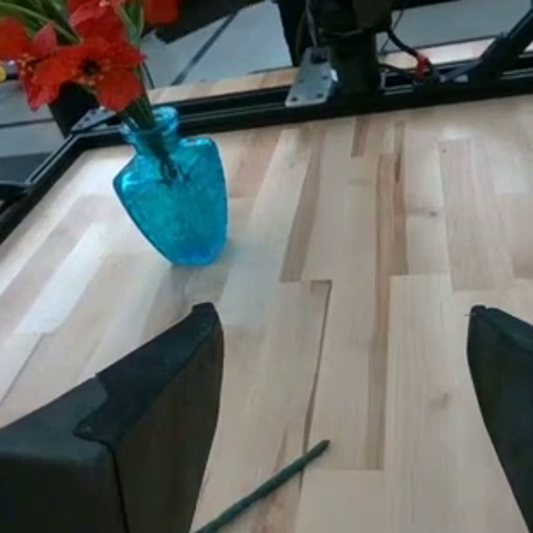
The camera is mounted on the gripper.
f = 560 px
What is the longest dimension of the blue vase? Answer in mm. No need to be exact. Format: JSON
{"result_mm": 126}
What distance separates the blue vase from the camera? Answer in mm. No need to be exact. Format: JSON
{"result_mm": 434}
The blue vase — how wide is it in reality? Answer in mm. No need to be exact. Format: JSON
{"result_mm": 88}
